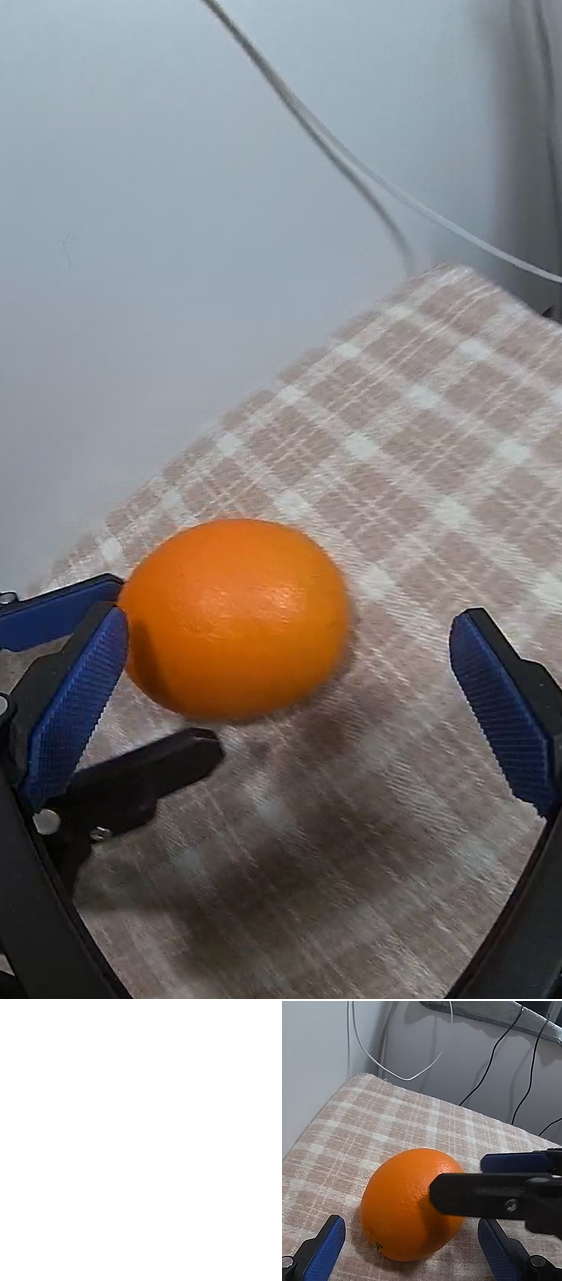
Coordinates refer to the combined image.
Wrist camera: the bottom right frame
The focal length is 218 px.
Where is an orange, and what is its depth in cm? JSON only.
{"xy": [409, 1204], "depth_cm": 10.4}
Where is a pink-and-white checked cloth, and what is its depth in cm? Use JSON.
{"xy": [416, 1123], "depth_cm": 24.3}
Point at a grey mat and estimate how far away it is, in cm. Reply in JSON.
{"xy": [486, 1006], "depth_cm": 32.8}
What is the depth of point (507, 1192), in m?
0.07
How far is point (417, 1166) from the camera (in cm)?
11.5
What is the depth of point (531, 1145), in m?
0.28
